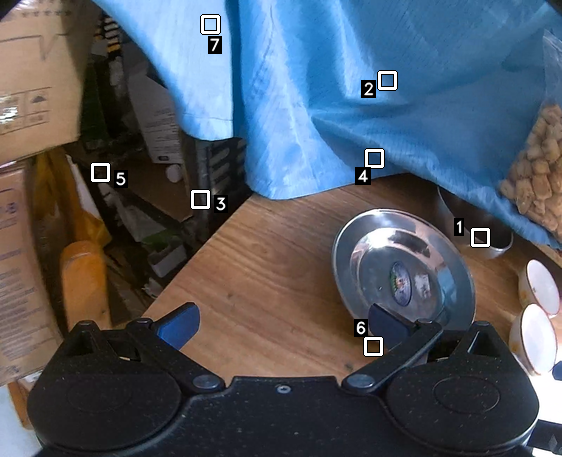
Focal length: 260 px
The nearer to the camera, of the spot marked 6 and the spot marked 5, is the spot marked 6.
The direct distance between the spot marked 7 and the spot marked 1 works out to 14.3 inches.
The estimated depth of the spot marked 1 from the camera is 10.7 inches.
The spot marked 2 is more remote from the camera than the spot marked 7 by 5.1 inches.
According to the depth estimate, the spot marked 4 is 11.7 inches from the camera.
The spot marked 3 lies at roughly 9.8 inches from the camera.
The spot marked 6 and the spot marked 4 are 8.6 inches apart.
